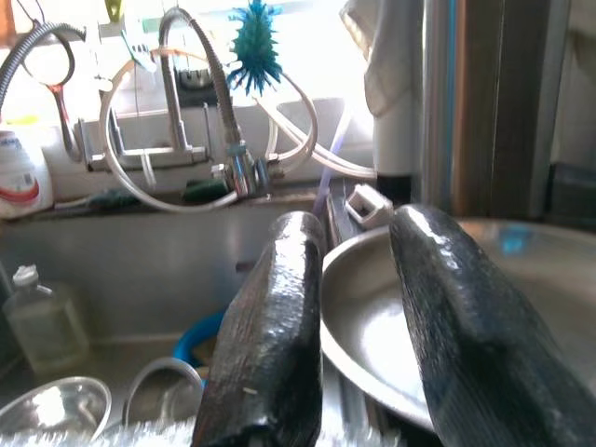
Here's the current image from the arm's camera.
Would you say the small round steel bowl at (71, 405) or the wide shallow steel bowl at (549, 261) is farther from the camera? The small round steel bowl.
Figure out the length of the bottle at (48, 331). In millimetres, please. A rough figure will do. Approximately 161 millimetres.
